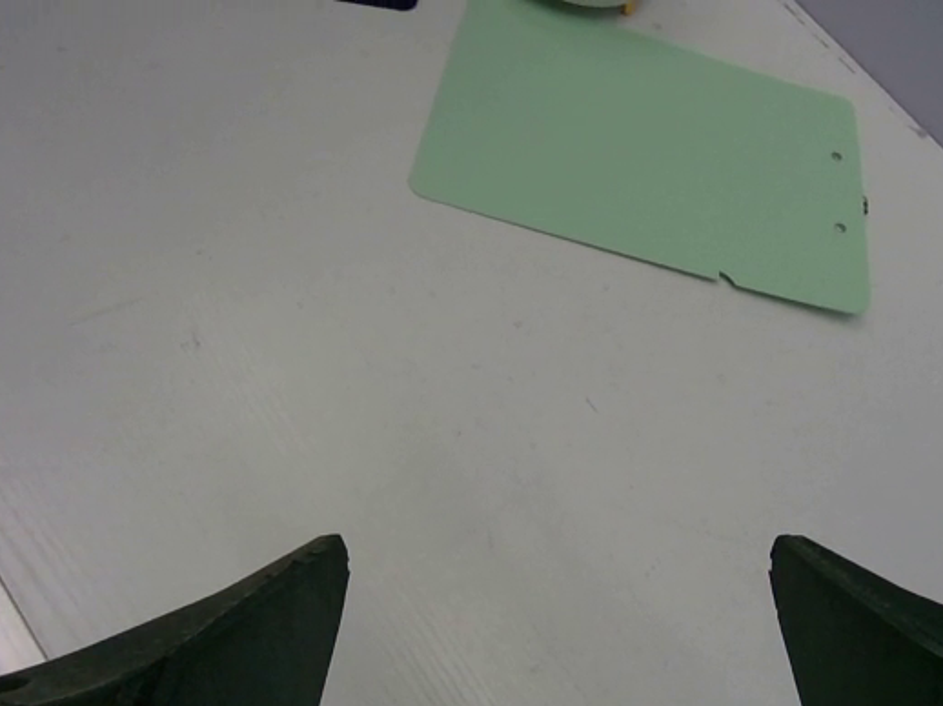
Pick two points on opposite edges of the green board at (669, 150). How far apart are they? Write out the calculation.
Physical size ≈ 31.2 cm
Edges: (441, 85), (861, 205)
Size in the image = sqrt((861 - 441)^2 + (205 - 85)^2) = 437 px
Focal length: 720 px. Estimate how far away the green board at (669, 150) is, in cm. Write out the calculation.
Depth = focal length * physical size / size in the image = 720 * 31.2 / 437 = 51.4 cm
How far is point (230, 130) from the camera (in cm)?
41.3
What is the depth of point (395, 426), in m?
0.364
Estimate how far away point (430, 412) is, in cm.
37.2
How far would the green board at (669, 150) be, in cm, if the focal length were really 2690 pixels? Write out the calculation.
Depth = focal length * physical size / size in the image = 2690 * 31.2 / 437 = 192.1 cm
